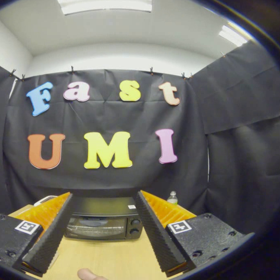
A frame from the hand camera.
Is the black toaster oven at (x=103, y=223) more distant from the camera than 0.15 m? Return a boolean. True
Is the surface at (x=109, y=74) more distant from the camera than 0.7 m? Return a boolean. True
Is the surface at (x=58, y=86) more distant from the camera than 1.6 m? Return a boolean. False
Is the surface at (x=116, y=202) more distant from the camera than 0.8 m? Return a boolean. False
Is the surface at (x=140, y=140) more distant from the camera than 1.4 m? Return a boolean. False
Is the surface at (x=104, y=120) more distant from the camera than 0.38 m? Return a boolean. True
